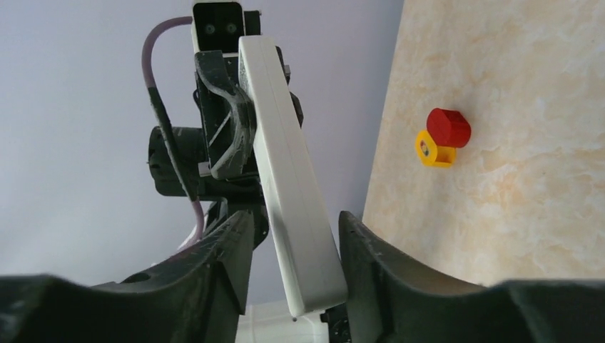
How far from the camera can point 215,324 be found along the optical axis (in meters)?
0.08

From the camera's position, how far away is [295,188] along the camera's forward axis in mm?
135

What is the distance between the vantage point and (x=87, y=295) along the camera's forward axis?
0.04 metres

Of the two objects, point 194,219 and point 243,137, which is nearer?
point 243,137

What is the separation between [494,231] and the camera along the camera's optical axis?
36.0 cm

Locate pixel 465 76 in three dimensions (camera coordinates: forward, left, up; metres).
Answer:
(0.429, -0.228, 0.136)

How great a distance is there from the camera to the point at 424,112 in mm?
520

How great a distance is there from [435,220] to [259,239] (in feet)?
0.92

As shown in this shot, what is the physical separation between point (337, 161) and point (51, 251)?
26.74 inches

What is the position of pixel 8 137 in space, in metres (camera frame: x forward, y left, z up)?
(0.603, 0.582, 0.071)

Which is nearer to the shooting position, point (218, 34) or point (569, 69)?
point (218, 34)

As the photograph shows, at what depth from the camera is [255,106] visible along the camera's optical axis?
0.15 m

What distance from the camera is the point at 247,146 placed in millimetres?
172

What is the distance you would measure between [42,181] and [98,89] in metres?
0.23

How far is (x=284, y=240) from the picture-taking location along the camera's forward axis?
127 millimetres

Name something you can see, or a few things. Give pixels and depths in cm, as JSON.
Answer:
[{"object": "red cylinder", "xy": [449, 127], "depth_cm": 40.7}, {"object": "yellow block", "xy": [431, 151], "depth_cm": 44.0}]

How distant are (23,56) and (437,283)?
78.4cm

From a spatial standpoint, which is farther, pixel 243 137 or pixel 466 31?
pixel 466 31
